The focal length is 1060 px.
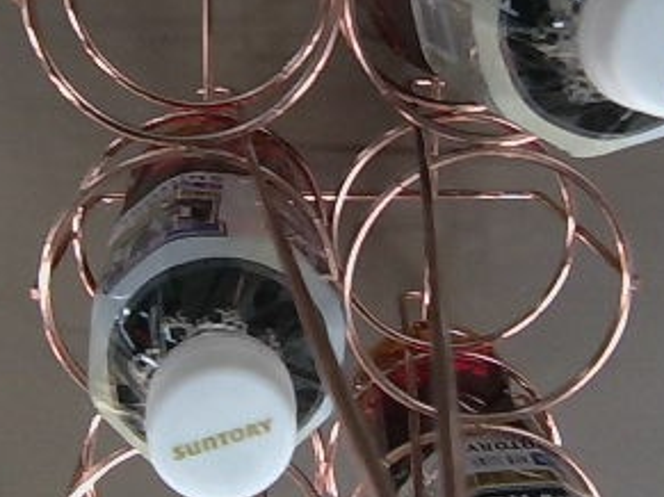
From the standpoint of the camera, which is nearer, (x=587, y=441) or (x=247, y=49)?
(x=247, y=49)

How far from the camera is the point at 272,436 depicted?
0.225 meters

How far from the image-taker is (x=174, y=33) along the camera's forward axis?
421 millimetres

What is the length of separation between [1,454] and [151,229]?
23.8 centimetres

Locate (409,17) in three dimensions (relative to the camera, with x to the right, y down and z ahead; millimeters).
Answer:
(25, -75, 340)

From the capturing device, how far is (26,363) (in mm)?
469

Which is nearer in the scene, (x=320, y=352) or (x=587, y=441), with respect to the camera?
(x=320, y=352)

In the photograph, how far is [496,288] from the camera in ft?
1.501

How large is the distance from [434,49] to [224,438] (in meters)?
0.134

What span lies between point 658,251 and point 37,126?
0.870 ft

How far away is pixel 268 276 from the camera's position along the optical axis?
0.256 metres

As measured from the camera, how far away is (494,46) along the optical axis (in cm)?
24.9

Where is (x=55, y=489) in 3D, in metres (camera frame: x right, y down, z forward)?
(-0.125, 0.109, 0.489)

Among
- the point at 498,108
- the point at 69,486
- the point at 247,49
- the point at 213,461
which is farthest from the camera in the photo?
the point at 69,486

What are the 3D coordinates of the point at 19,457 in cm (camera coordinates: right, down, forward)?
(-14.0, 9.3, 48.4)

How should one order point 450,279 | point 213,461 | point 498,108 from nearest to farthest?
point 213,461, point 498,108, point 450,279

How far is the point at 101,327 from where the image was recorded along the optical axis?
10.36 inches

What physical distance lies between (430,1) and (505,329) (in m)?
0.197

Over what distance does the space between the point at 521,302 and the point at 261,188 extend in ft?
0.553

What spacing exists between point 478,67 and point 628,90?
0.056m

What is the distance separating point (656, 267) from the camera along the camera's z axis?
0.454 meters

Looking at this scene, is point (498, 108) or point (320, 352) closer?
point (320, 352)

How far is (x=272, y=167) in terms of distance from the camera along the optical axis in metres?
0.401
